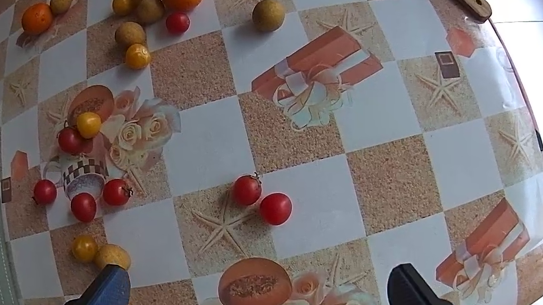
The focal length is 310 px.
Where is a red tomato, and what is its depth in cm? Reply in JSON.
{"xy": [274, 208], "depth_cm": 20.2}
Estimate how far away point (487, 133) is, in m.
0.204
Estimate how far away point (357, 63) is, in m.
0.223
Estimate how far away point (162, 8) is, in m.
0.228
